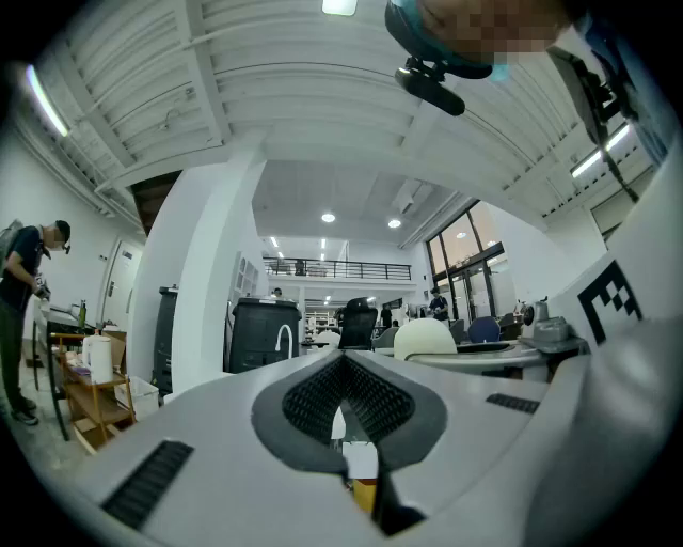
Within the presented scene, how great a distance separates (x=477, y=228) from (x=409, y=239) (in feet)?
9.258

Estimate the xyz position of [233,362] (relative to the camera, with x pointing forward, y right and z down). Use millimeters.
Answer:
(1001, -834, 688)

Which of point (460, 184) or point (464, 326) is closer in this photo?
point (460, 184)

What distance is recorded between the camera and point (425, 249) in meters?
6.617

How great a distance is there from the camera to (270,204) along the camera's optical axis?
5565mm

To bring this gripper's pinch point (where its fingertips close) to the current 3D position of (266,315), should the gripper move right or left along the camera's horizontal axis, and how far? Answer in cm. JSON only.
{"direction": "left", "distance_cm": 61.2}

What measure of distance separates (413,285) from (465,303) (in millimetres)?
2536

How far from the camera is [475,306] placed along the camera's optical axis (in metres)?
4.275

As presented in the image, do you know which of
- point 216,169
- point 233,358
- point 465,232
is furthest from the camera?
point 465,232

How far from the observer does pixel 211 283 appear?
74.0 centimetres

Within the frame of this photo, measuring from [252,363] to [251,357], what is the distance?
0.165ft

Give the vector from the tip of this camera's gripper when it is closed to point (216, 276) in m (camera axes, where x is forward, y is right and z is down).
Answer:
(0.668, -0.723, -0.035)

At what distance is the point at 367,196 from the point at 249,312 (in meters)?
5.377

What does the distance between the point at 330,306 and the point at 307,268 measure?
184.6 centimetres

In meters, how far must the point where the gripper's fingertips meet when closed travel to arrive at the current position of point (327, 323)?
6.724

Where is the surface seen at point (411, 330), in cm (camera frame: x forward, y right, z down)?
(12.8, 5.9, 5.0)

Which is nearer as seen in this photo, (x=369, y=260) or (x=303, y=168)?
(x=303, y=168)

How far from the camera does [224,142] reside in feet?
3.552

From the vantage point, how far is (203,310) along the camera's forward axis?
66.6cm

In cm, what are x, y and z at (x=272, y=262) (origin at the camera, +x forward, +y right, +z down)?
(637.8, -289.4, -44.2)

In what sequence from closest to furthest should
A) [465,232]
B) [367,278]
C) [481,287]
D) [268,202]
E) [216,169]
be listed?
[216,169] < [481,287] < [465,232] < [268,202] < [367,278]

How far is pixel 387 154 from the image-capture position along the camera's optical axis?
1.316 meters

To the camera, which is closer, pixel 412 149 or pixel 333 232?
pixel 412 149

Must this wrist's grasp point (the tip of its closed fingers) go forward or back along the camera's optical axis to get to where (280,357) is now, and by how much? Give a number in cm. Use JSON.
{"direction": "forward", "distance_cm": 102.1}

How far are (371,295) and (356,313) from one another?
17.966 ft

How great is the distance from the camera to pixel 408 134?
1244mm

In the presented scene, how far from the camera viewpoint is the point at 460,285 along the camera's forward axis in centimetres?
485.4
